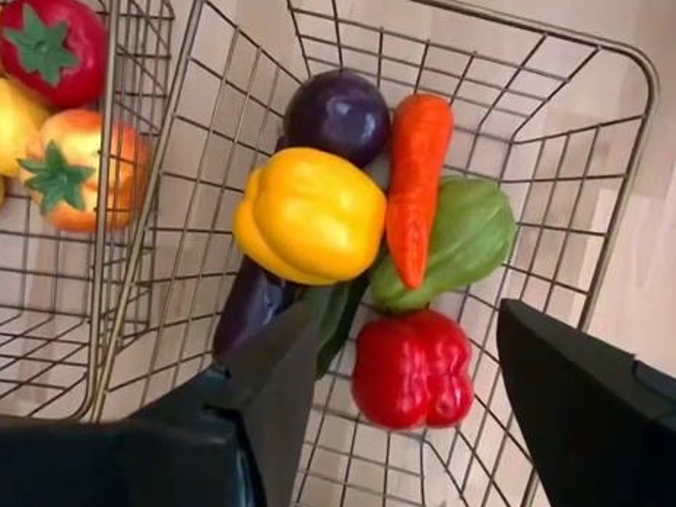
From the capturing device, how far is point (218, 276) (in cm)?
35.9

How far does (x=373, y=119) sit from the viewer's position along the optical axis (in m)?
0.292

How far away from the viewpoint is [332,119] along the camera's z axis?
29.2 cm

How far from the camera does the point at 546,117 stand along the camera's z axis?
12.91 inches

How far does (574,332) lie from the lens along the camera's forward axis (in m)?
0.083

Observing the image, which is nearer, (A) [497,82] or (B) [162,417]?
(B) [162,417]

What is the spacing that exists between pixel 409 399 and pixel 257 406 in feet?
0.711

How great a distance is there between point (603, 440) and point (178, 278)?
0.328 meters

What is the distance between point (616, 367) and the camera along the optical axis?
70mm

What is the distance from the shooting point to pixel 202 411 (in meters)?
0.061

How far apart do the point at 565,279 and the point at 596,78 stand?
14.4 centimetres

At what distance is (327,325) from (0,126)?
249 mm

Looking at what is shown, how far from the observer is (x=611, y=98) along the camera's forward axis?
32.2cm

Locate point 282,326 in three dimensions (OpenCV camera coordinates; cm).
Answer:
(-1.0, 1.4, 8.9)

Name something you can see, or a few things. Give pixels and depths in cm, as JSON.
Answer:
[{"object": "yellow pepper", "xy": [313, 212], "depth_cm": 25.4}]

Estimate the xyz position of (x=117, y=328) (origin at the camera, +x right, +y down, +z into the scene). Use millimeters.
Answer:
(-109, 37, 238)

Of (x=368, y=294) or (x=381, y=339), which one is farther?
(x=368, y=294)

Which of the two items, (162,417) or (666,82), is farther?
(666,82)
